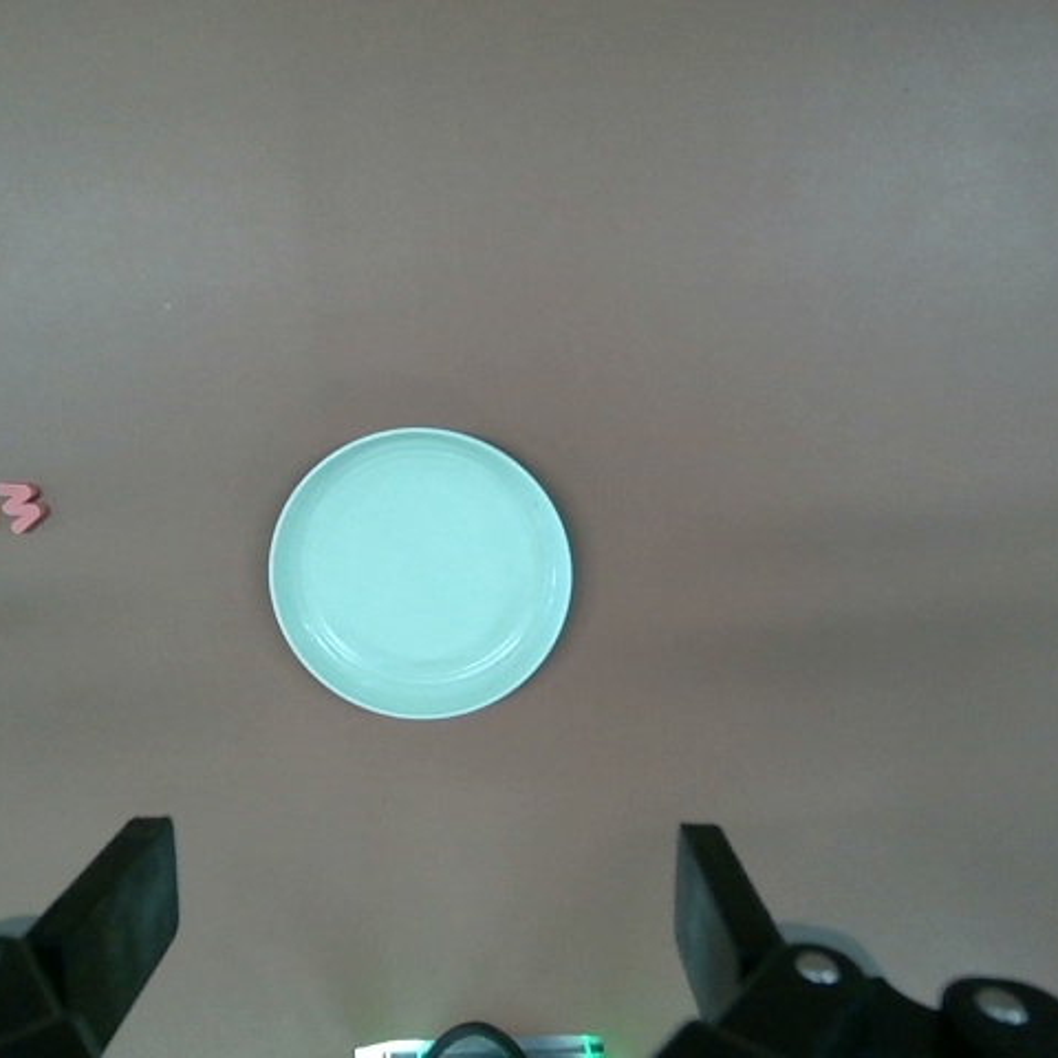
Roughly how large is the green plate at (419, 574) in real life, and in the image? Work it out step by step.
True size ≈ 19.9 cm
Edge pixels: (270, 574), (571, 574)
Size in the image = 571 - 270 = 301 px
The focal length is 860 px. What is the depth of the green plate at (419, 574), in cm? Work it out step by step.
Depth = focal length × true size / size in the image = 860 × 19.9 / 301 = 56.9 cm
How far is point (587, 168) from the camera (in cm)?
52.9
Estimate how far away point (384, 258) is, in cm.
54.1
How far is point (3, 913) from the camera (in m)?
0.643
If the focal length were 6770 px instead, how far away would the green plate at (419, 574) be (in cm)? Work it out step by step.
Depth = focal length × true size / size in the image = 6770 × 19.9 / 301 = 447.6 cm
